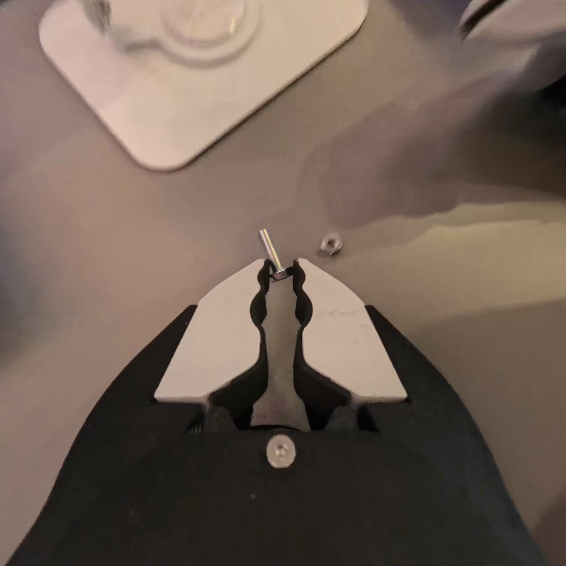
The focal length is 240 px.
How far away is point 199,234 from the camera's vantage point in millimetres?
178

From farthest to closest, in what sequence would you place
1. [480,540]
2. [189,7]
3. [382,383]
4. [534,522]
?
1. [189,7]
2. [534,522]
3. [382,383]
4. [480,540]

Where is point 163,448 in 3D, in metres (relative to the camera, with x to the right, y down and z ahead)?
(-0.024, 0.034, 0.049)

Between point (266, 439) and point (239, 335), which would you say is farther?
point (239, 335)

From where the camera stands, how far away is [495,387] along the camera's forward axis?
0.554 ft

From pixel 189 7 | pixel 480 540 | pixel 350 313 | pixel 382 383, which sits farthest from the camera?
pixel 189 7

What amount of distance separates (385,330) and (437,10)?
28.7 cm

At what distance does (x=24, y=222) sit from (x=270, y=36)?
0.773 ft

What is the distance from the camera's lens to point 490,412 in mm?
167

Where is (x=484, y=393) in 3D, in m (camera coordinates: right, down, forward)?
(0.141, 0.078, 0.168)

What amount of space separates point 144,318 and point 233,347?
12.5cm

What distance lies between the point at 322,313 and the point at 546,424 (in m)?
0.203

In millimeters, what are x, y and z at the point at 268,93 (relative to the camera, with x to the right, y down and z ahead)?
(-11, -147, 188)

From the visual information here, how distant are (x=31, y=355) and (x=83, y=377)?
39mm

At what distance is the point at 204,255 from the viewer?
0.177 meters

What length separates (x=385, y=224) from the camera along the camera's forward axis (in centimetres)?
18.2

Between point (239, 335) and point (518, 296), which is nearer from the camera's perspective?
point (239, 335)

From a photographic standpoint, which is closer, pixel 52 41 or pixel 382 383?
pixel 382 383

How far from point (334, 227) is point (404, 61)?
0.151 metres

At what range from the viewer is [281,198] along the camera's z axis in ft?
0.600

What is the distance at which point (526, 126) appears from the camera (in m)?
0.192

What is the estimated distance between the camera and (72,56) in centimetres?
18.8

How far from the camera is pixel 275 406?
0.165 metres
